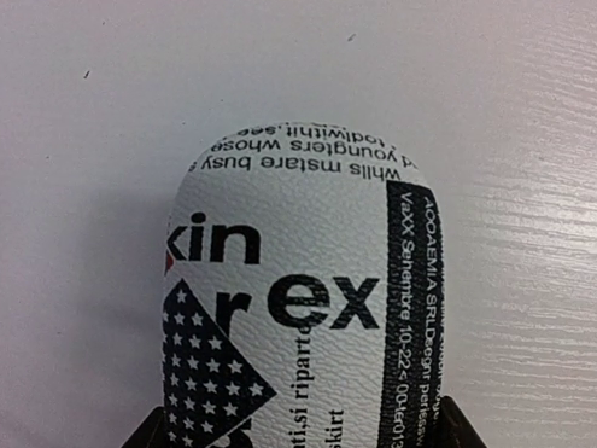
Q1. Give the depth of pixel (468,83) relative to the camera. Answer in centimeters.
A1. About 10.5 cm.

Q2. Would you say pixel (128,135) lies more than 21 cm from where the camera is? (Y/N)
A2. N

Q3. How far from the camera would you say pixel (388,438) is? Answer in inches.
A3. About 2.8 in.

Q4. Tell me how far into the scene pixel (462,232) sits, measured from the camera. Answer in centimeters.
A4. Somewhere near 10.3 cm.

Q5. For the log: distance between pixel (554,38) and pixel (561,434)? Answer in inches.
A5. The distance is about 4.6 in.

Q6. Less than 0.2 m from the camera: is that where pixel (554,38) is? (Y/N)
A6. Y

